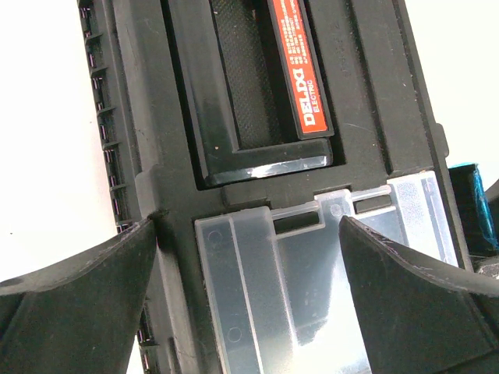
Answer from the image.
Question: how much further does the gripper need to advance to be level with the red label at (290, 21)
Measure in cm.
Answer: 9.4

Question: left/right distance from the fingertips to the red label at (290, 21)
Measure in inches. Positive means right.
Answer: 0.9

